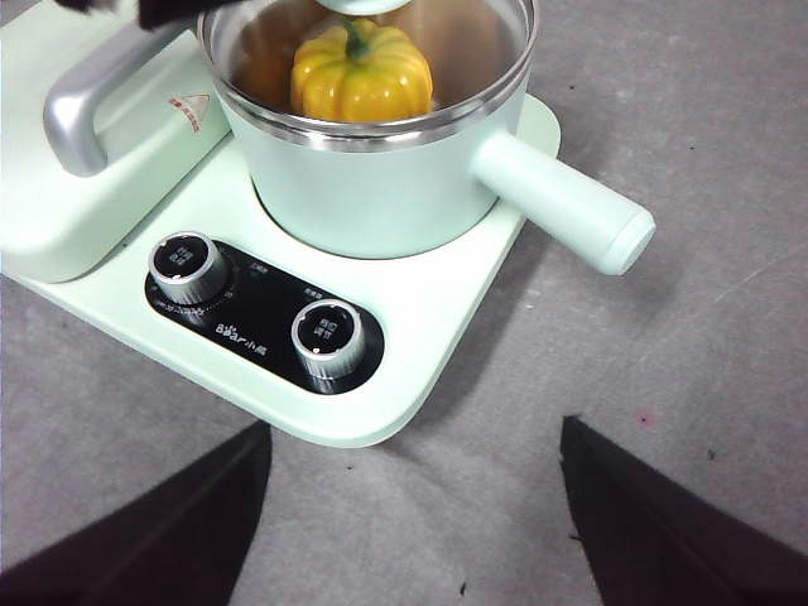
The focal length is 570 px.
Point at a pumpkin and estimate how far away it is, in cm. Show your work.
Pixel: (360, 66)
Edge pixels: (292, 70), (429, 70)
Size in the image = 429 − 292 = 137 px
Physical size ≈ 7.6 cm
Depth = focal length × physical size ÷ size in the image = 570 × 7.6 ÷ 137 = 31.6 cm
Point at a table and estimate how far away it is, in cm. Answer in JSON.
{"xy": [707, 380], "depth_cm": 32.7}
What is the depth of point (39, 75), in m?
0.34
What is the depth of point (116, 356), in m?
0.34
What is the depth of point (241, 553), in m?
0.11
